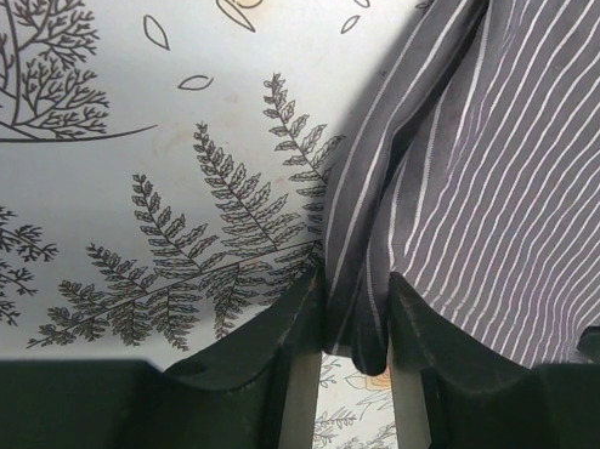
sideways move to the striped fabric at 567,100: Right: 0.067m
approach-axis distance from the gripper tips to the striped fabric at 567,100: 0.042m
